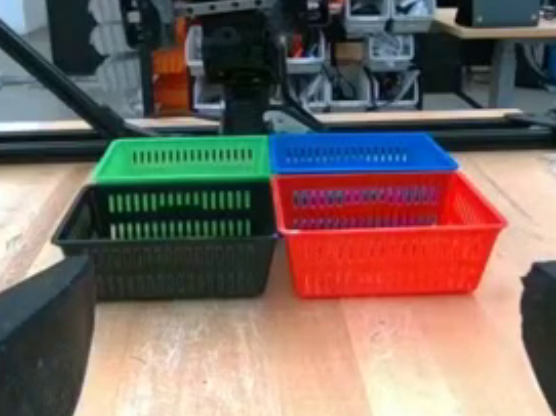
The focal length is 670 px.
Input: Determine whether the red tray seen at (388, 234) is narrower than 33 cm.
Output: Yes
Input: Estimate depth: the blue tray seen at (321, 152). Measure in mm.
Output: Its depth is about 605 mm.
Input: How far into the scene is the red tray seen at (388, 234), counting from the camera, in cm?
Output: The depth is 42.9 cm.
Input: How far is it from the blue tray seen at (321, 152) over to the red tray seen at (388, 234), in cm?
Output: It comes to 18.6 cm.
